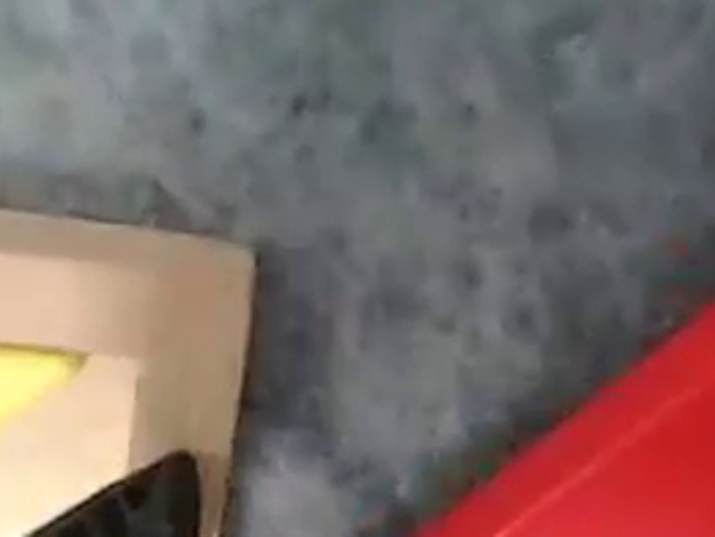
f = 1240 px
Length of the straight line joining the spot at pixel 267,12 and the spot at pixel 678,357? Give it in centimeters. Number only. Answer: 4.6
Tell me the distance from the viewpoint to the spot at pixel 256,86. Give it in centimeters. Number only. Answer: 11.0
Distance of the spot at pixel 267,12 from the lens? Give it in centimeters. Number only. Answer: 10.7
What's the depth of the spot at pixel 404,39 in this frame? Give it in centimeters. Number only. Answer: 10.9
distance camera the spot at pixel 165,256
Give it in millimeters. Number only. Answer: 109
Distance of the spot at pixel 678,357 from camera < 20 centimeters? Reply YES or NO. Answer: YES.
